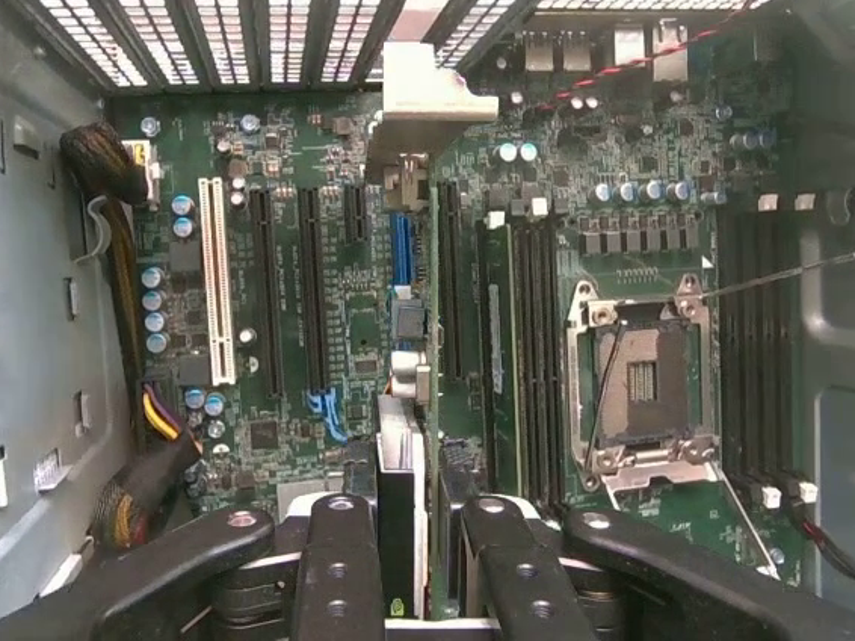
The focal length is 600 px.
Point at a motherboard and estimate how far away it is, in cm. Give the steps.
Pixel: (561, 251)
Opposite edges: (145, 318), (787, 305)
Size in pixels = sqrt((787 - 145)^2 + (318 - 305)^2) = 642 px
True size: about 30.7 cm
Depth = focal length * true size / size in pixels = 600 * 30.7 / 642 = 28.7 cm
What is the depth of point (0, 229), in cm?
14.9
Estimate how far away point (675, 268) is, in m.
0.290
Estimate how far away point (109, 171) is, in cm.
18.7
